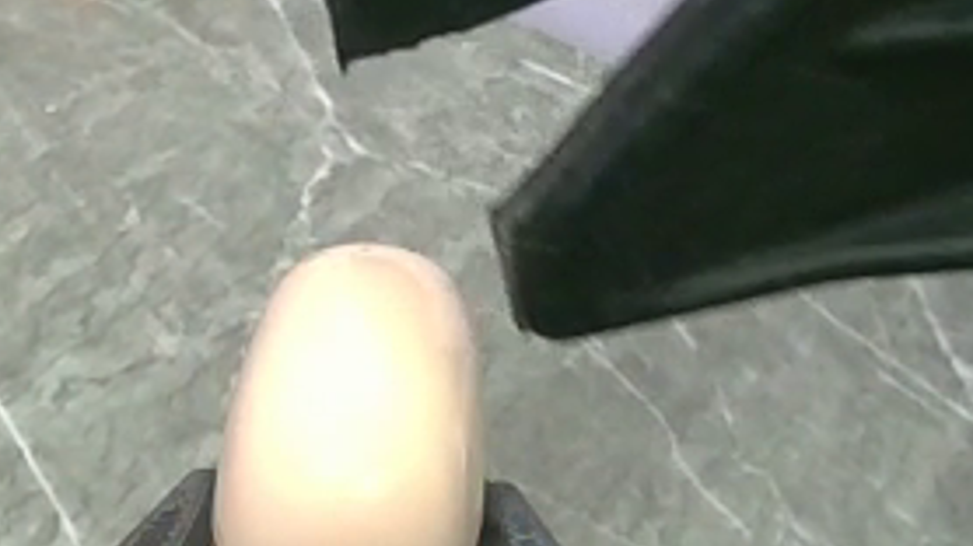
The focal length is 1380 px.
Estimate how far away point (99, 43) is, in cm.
66.3
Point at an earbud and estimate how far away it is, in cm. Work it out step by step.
Position in the image: (344, 526)
Endpoints: (216, 519), (478, 541)
Size in the image = sqrt((478 - 216)^2 + (541 - 519)^2) = 263 px
Actual size: about 2.1 cm
Depth = focal length * actual size / size in the image = 1380 * 2.1 / 263 = 11.0 cm
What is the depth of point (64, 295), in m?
0.523
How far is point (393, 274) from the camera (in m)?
0.130
